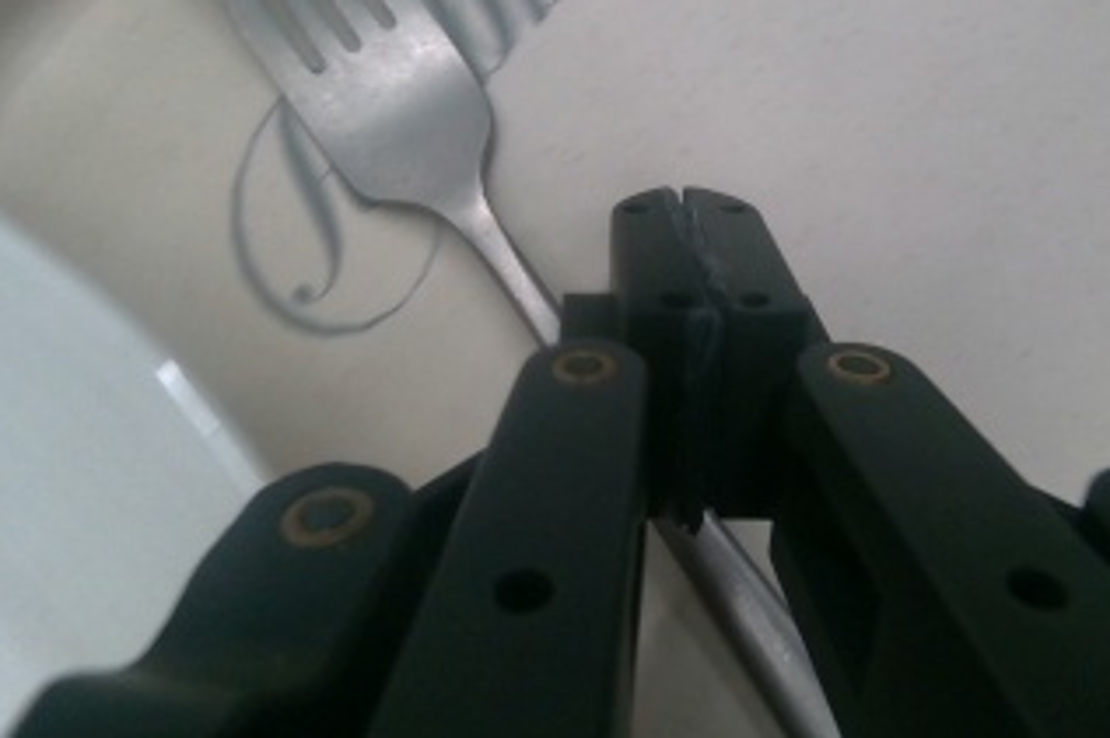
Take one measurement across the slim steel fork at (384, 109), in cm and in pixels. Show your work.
Real size: about 2.4 cm
Endpoints: (323, 151), (462, 56)
Apparent size = sqrt((462 - 323)^2 + (151 - 56)^2) = 168 px
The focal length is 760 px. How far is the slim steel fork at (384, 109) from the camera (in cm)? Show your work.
Distance from the camera = focal length * real size / apparent size = 760 * 2.4 / 168 = 10.9 cm
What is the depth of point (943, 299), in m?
0.113
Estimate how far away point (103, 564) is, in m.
0.076
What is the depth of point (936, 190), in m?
0.114
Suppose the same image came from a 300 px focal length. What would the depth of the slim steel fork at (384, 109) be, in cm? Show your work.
Distance from the camera = focal length * real size / apparent size = 300 * 2.4 / 168 = 4.3 cm
